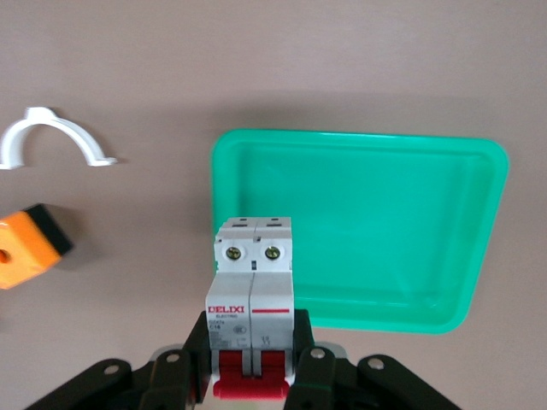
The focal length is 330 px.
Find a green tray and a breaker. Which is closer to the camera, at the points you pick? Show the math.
Green tray: at (391, 213), depth ≈ 41.6 cm
Breaker: at (249, 302), depth ≈ 13.3 cm
Comparison: 13.3 < 41.6
Closer: breaker
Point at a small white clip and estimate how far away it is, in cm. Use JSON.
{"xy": [37, 115], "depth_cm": 39.2}
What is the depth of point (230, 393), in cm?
13.5
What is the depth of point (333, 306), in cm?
46.3
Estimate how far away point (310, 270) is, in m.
0.456
